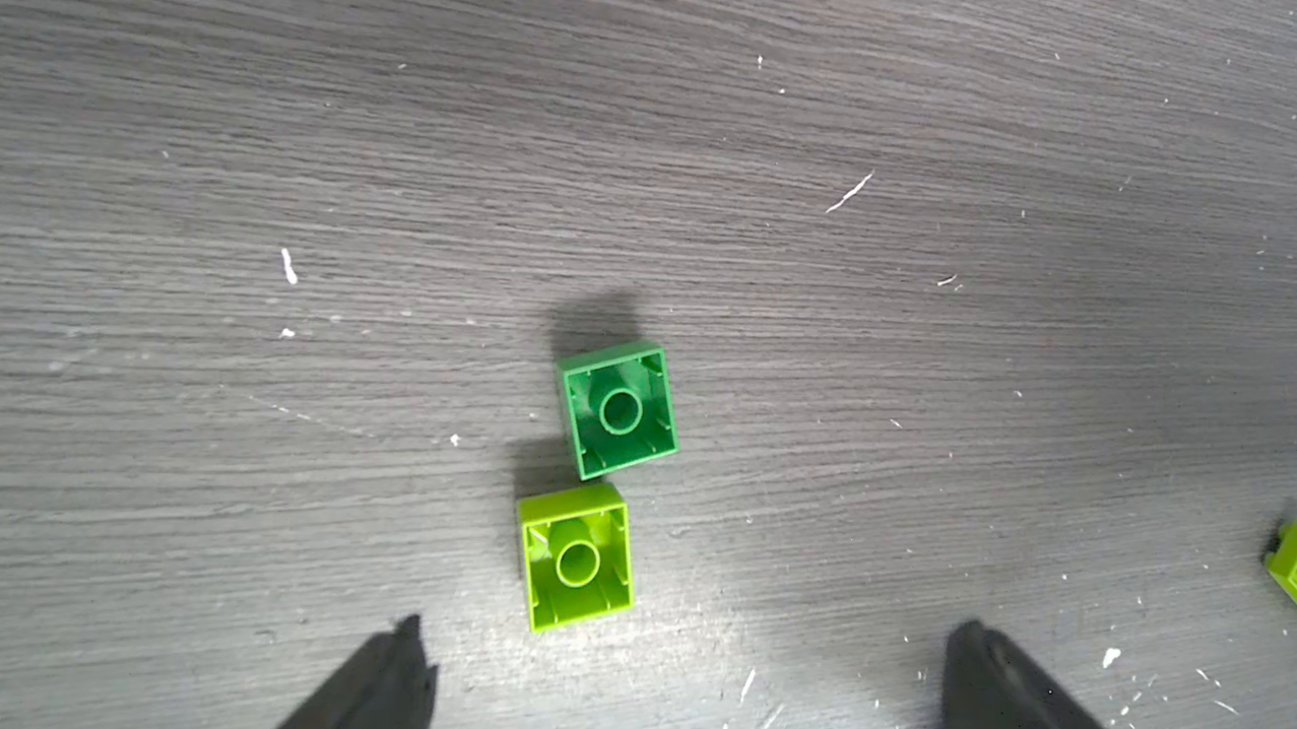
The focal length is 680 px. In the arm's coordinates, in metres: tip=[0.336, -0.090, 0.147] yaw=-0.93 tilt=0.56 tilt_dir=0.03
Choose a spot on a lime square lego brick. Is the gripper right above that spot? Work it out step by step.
Lime square lego brick: at (577, 521)
Going straight down, the gripper lands at: (534, 449)
Gap right in the picture ~ 0.012 m
Gap up in the picture ~ -0.020 m
Picture right, in the arm's axes = (cos(yaw), sin(yaw)) = (cos(-0.93), sin(-0.93)) = (0.598, -0.802)
Picture up, in the arm's axes = (-sin(yaw), cos(yaw)) = (0.802, 0.598)
Move = gap right * picture right + gap up * picture up = 0.012 * (0.598, -0.802) + (-0.020) * (0.802, 0.598) = (-0.009, -0.022) m
New position = tip + move = (0.336, -0.090) + (-0.009, -0.022) = (0.327, -0.112) m
Distance to move = sqrt((-0.009)**2 + (-0.022)**2) = 0.024 m
Lined up (within 0.02 m)? 0.024 >= 0.02, so no
